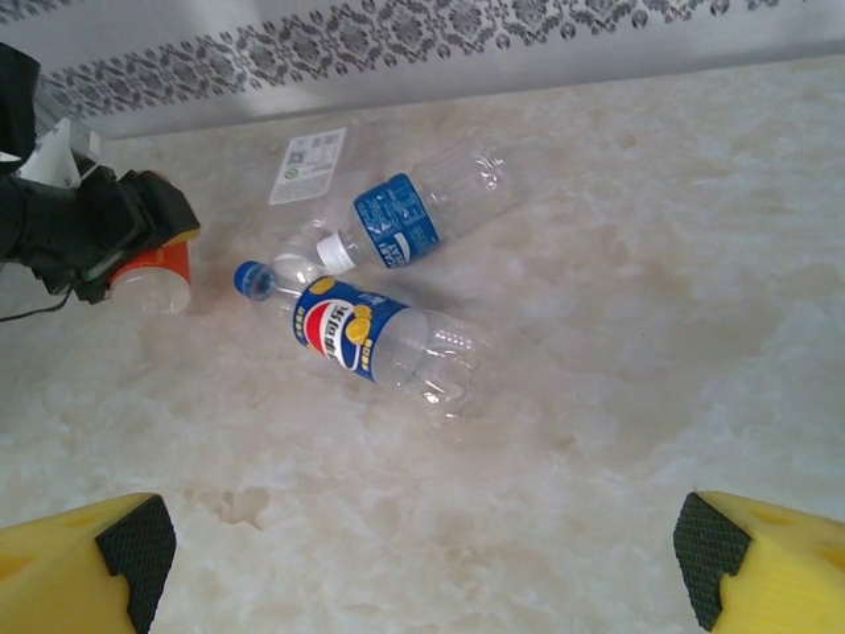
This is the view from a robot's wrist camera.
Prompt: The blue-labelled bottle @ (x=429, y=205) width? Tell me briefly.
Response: Looks like 6.2cm.

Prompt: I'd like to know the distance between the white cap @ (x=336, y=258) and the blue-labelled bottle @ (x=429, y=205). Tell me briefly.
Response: About 8.3cm apart.

